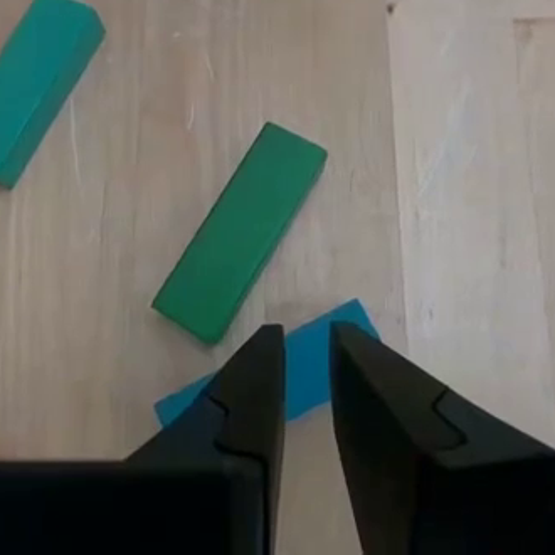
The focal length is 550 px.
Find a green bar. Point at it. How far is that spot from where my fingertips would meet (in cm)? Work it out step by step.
Where the fingertips would meet: at (302, 349), depth ≈ 10.9 cm
Green bar: at (211, 278), depth ≈ 17.6 cm
Forward = object depth − fingertip depth = 17.6 − 10.9 = 6.7 cm
Right of the fingertips ≈ -2.3 cm
Down from the fingertips ≈ -1.1 cm
Straight-line distance = √(forward² + right² + down²) = √(6.7² + (-2.3)² + (-1.1)²) = 7.2 cm
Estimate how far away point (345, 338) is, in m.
0.100
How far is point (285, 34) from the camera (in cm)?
20.7
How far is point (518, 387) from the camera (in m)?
0.176
